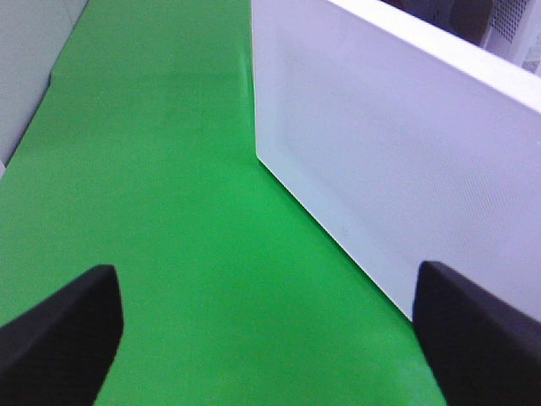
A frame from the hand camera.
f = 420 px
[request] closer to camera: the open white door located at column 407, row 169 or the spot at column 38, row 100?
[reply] The open white door located at column 407, row 169 is nearer.
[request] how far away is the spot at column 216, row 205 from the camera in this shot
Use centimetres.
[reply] 50.5 centimetres from the camera.
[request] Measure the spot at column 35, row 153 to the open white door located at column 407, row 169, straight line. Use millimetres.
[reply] That's roughly 502 millimetres.
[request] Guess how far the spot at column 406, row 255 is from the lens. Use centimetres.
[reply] About 35.2 centimetres from the camera.
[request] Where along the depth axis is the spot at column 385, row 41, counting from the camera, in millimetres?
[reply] Roughly 271 millimetres.
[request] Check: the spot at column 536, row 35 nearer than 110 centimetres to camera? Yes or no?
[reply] Yes.
